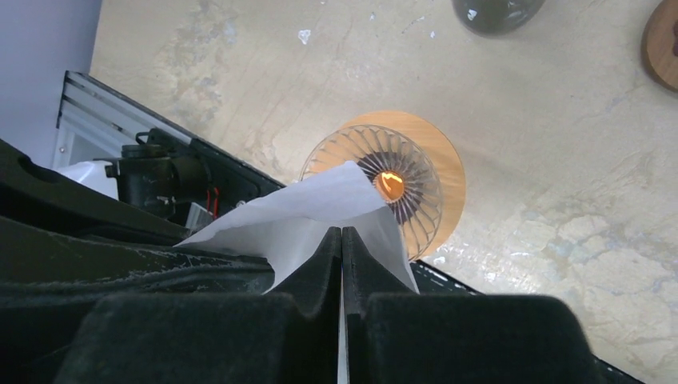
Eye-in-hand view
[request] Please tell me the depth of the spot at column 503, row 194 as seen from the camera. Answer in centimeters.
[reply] 37.2 cm.
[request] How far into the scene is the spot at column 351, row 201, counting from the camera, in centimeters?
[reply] 13.9 cm.
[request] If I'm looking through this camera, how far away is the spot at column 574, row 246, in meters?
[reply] 0.356 m.
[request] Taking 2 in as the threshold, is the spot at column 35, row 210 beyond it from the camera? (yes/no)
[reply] Yes.
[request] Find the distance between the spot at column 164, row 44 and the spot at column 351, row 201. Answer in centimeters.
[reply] 48.6 cm.
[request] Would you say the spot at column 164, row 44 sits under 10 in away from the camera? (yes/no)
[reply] No.
